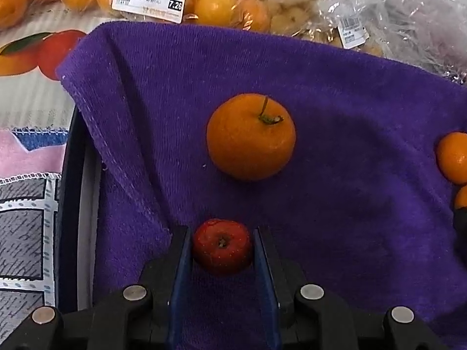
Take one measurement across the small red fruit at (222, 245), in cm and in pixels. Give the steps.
Real size ~ 2.1 cm
Endpoints: (222, 219), (222, 275)
Size in pixels = 275 - 219 = 56 px
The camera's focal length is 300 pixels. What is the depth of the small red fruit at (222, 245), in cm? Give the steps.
Distance = focal length * real size / size in pixels = 300 * 2.1 / 56 = 11.2 cm
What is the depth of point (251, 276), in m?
0.13
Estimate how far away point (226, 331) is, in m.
0.12
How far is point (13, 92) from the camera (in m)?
0.15
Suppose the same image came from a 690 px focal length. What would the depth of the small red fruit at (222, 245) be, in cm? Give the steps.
Distance = focal length * real size / size in pixels = 690 * 2.1 / 56 = 25.9 cm
